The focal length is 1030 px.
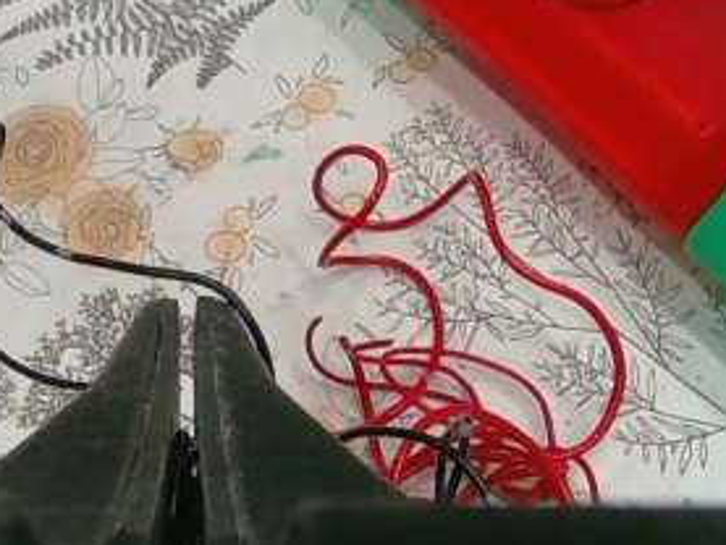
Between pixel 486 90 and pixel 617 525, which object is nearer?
pixel 617 525

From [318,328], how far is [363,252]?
2.8 cm

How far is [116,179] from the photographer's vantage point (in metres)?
0.34

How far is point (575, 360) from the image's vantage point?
0.974ft

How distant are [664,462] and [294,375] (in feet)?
0.33

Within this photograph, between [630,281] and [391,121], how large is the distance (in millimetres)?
88

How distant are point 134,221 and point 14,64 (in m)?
0.09

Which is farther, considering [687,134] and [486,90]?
[486,90]

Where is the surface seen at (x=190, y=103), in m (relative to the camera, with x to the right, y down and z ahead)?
(-0.059, -0.058, 0.346)

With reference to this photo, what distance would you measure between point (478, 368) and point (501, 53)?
0.09m

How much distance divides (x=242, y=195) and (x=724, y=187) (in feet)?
0.46

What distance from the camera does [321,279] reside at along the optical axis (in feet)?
1.03

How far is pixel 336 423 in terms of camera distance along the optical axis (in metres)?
0.29

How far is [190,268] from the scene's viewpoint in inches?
12.53

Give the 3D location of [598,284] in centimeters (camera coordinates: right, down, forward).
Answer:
(6.5, 0.3, 30.6)

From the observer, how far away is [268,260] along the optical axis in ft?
1.04

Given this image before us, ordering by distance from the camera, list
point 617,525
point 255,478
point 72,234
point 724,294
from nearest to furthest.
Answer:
point 617,525
point 255,478
point 724,294
point 72,234

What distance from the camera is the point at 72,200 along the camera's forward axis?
0.33m

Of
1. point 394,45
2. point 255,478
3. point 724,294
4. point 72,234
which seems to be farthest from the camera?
point 394,45

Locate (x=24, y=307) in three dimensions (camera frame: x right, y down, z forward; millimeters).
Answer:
(-107, 12, 317)

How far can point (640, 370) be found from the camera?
0.29 meters

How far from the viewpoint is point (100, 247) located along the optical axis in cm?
32.4

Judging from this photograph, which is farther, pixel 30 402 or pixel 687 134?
pixel 30 402
